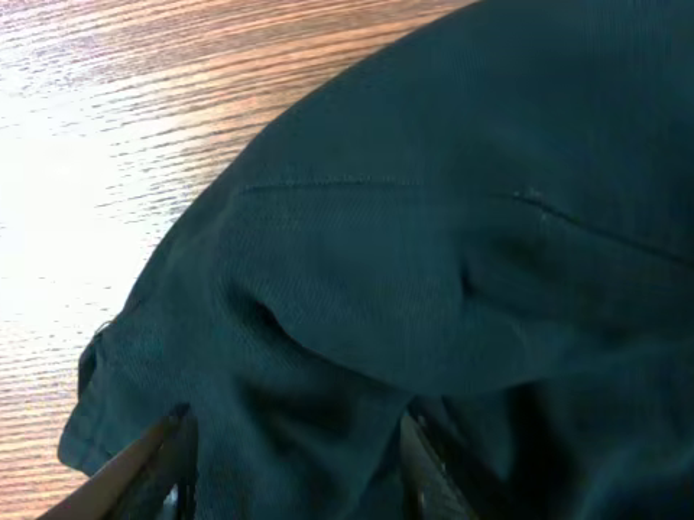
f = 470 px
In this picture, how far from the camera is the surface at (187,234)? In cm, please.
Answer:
13.4 centimeters
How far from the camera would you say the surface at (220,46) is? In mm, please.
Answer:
133 millimeters
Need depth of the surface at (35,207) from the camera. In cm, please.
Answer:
13.4 centimeters
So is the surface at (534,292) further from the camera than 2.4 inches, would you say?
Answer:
yes
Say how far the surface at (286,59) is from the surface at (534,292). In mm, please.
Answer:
99 millimeters
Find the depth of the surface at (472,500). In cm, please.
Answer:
6.1 centimeters
